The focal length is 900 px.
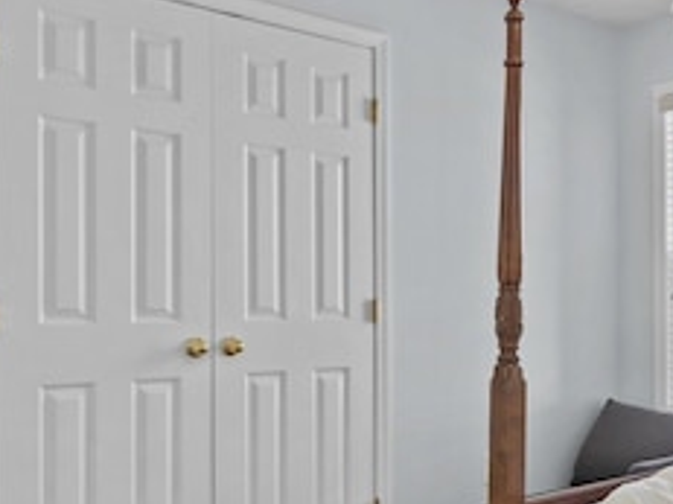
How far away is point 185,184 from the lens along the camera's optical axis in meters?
3.30

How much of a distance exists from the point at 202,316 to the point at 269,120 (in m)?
0.75

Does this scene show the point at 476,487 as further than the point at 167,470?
Yes

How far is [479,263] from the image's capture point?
3.94 meters

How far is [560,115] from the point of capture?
4220mm

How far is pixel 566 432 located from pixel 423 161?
1486 millimetres

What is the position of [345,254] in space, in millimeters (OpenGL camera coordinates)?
(56, -15, -3631)

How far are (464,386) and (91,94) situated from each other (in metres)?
1.83

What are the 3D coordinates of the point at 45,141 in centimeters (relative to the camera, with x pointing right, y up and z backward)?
(-84, 33, -309)

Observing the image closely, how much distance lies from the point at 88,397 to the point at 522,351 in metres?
1.84

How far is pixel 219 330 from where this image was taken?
3351 mm

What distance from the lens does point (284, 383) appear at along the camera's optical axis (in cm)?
348

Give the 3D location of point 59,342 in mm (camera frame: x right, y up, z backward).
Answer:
(-810, -288, -3086)

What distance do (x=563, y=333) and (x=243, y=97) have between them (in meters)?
1.83

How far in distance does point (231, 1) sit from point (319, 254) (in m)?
0.95

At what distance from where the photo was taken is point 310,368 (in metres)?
3.53

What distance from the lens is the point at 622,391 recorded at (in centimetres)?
430

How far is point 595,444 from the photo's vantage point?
403 cm

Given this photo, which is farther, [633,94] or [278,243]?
[633,94]

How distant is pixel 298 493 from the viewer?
11.4ft
